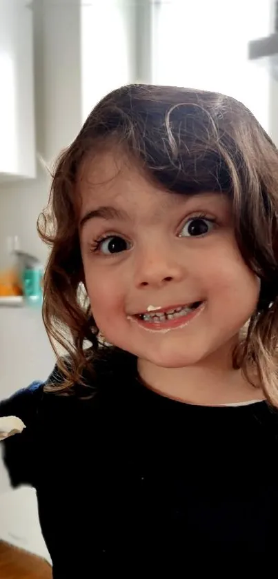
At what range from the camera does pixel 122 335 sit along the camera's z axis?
1.35 ft

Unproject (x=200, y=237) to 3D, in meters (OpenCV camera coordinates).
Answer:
(0.04, -0.04, 0.38)

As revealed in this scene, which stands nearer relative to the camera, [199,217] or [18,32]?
[199,217]

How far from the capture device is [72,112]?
962mm

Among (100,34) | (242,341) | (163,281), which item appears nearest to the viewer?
(163,281)

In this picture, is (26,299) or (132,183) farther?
(26,299)

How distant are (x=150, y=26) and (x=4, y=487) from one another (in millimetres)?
738

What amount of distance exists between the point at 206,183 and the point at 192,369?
6.3 inches

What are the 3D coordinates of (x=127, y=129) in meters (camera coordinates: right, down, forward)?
(-0.01, -0.12, 0.39)

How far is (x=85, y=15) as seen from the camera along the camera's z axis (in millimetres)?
929

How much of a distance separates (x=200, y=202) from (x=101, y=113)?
112 mm

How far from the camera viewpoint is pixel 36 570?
1.04m

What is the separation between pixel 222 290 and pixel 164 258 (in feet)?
0.16

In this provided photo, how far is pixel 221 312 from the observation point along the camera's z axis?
0.38 meters

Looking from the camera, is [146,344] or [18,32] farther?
[18,32]

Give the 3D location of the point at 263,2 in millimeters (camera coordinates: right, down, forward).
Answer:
(162, -373, 692)

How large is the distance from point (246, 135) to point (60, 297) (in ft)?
0.74

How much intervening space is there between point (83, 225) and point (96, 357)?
16 centimetres

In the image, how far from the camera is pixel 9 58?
39.7 inches

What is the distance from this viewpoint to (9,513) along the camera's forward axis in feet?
3.41

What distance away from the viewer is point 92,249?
0.42 metres

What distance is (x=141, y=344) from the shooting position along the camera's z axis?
1.32 ft

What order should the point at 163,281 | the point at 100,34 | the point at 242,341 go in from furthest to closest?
1. the point at 100,34
2. the point at 242,341
3. the point at 163,281
